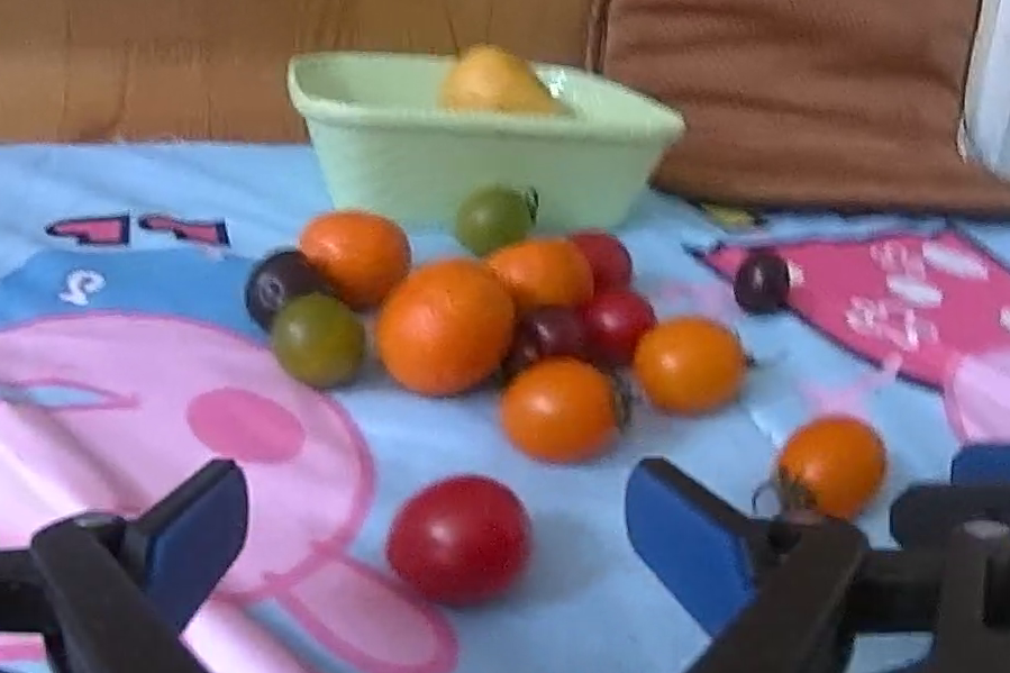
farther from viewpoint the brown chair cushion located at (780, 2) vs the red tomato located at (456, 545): The brown chair cushion.
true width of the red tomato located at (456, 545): 1 inch.
